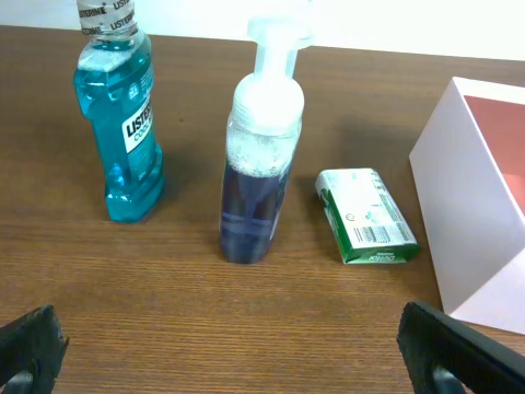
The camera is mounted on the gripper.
If the gripper were directly over the blue mouthwash bottle at (126, 122) but should be over the green-white packet at (365, 215), which way should it shift to correct the error, left or right?
Options: left | right
right
Suppose someone mistakenly exchanged the positions of the foam pump bottle at (261, 164) and the blue mouthwash bottle at (126, 122). Would the blue mouthwash bottle at (126, 122) end up on the right or left of the foam pump bottle at (261, 164) from this camera's view?
Options: left | right
right
Using column numbers that increase to the right, is the column of the foam pump bottle at (261, 164) the smaller number compared with the green-white packet at (365, 215)?
Options: yes | no
yes
